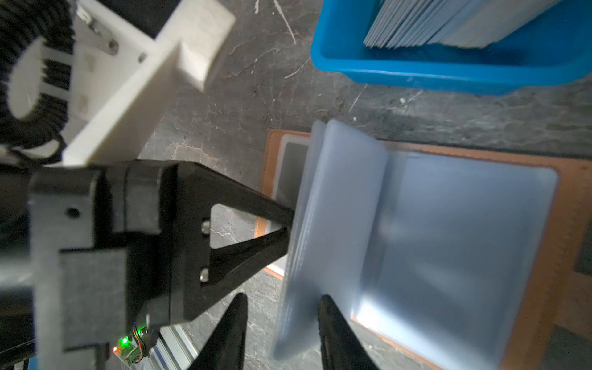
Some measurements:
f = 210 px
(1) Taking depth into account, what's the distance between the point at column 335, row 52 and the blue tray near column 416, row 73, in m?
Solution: around 0.040 m
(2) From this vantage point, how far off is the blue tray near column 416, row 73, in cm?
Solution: around 8.1 cm
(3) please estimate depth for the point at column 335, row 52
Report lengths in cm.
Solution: around 10.3 cm
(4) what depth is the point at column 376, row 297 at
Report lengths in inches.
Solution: around 4.6 in
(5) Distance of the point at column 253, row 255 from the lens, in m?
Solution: around 0.113 m
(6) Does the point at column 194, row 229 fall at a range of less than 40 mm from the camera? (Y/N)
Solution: N
